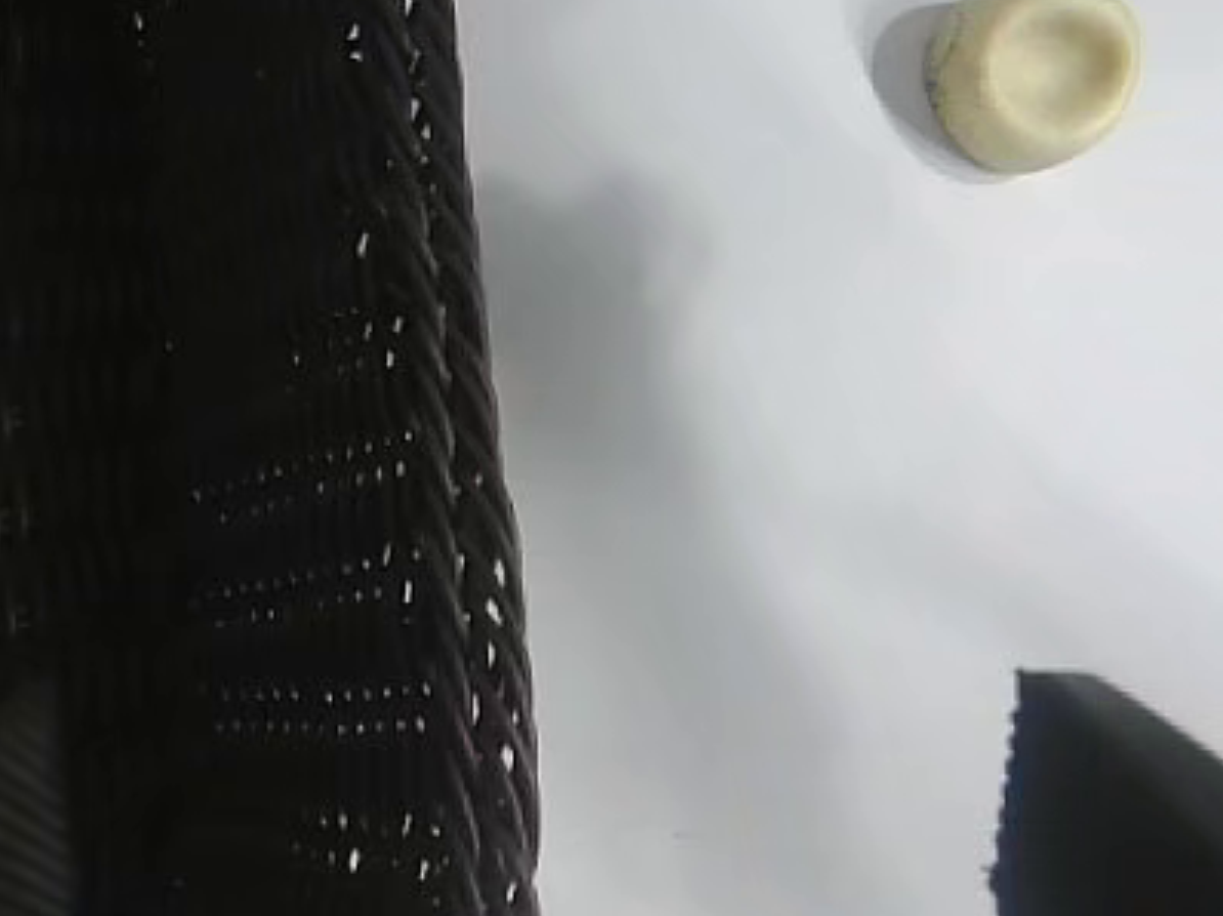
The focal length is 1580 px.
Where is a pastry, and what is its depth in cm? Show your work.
Location: (1040, 69)
Endpoints: (926, 78), (1138, 78)
Size in pixels = 1138 - 926 = 212 px
Actual size: about 6.5 cm
Distance from the camera = focal length * actual size / size in pixels = 1580 * 6.5 / 212 = 48.4 cm
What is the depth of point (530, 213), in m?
0.443
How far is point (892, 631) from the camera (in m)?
0.468
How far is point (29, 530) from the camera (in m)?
0.340
